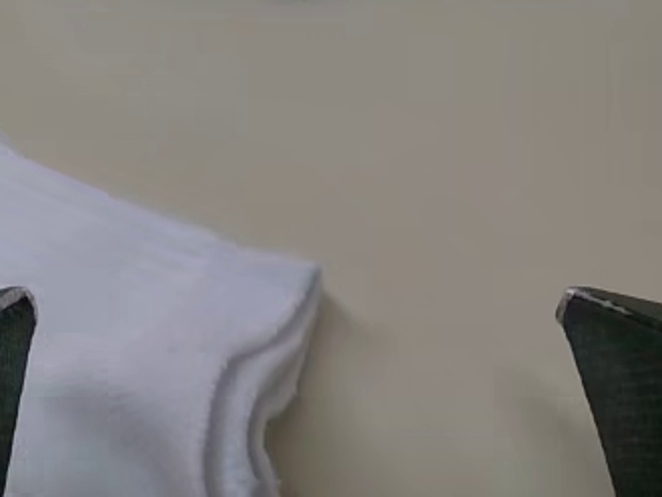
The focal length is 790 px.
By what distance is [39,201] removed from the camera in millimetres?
167

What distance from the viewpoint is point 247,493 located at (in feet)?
0.388

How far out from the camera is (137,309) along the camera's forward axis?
0.141 metres

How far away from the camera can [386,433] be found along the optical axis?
13.9 centimetres

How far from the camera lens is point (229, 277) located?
0.475 ft

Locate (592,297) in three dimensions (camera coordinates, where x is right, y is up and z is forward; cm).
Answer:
(3.2, -0.6, 10.2)

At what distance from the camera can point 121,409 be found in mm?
122

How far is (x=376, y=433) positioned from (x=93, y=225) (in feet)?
0.233

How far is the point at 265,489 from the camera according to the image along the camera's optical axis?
0.124 metres

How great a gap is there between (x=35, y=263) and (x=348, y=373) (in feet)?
0.217

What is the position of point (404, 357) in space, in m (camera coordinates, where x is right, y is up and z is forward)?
(0.013, -0.020, 0.149)

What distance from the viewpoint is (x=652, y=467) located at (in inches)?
3.42

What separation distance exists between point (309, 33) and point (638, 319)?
0.454ft

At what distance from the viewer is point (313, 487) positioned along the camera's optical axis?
0.435 ft

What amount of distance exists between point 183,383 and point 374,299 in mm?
47

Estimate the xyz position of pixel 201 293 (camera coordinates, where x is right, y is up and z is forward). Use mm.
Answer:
(-24, -8, 142)
